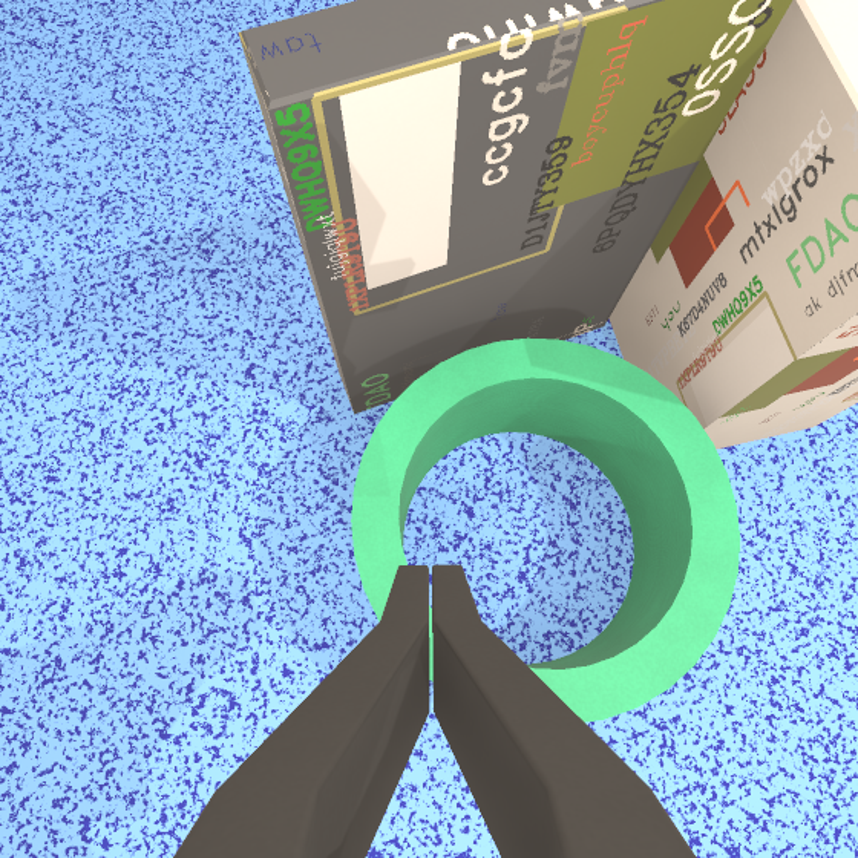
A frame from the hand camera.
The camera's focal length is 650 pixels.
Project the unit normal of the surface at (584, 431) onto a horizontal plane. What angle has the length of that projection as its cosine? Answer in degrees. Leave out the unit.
0
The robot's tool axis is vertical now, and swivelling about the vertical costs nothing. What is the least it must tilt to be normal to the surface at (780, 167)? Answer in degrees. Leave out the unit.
90
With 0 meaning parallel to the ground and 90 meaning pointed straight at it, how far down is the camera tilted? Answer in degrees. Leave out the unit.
71
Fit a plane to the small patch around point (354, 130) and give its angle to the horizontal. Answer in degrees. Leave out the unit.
90
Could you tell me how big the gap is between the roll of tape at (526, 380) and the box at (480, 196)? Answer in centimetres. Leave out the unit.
1.1
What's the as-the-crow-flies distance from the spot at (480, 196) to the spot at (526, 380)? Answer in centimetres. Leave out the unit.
5.9
